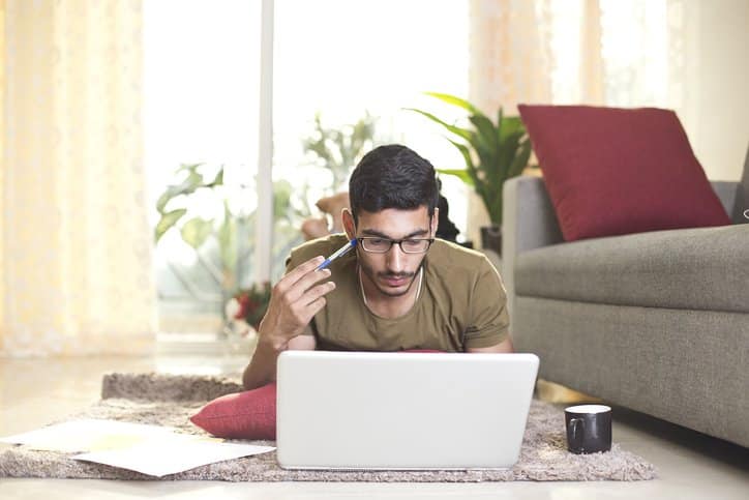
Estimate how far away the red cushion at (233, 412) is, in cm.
214.6
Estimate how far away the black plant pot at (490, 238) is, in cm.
407.0
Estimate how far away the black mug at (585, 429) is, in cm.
203.1
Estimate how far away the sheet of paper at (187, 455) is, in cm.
186.3
